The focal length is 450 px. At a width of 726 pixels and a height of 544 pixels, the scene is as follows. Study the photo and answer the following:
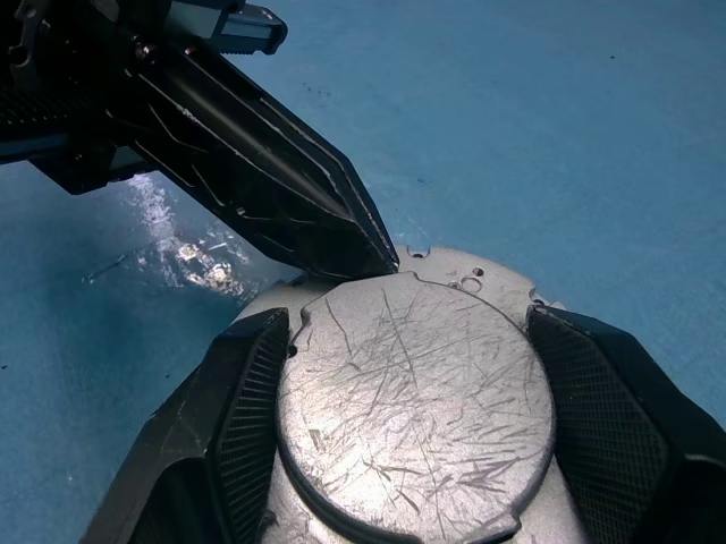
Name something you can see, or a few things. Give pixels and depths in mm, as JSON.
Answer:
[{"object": "lid", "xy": [413, 397], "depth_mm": 84}]

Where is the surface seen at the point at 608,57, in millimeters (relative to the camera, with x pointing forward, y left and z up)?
(265, -151, 128)

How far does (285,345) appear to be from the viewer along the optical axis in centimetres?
9.4

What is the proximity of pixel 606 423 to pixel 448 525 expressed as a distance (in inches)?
1.18

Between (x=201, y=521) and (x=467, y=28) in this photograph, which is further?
(x=467, y=28)

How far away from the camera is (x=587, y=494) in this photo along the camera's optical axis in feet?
0.240

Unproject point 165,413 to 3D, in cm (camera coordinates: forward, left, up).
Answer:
(6.6, 2.8, -2.1)

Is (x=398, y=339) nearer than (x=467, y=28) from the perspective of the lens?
Yes

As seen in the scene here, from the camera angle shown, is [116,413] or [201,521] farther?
[116,413]

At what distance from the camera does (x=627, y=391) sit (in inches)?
2.63

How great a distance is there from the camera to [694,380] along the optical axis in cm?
13.4

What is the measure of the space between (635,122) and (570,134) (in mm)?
40

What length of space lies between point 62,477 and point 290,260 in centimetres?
7.9

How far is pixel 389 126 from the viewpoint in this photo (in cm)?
21.1

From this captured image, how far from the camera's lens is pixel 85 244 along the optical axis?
157 mm

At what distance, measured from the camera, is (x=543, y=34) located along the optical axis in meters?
0.281

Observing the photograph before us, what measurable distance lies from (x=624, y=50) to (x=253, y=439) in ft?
1.031

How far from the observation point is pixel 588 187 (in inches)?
7.48
